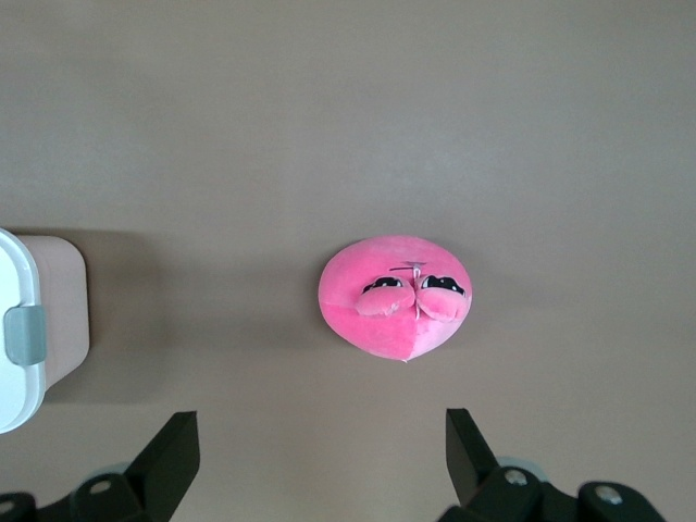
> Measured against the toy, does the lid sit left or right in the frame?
Left
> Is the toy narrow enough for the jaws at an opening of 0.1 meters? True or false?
False
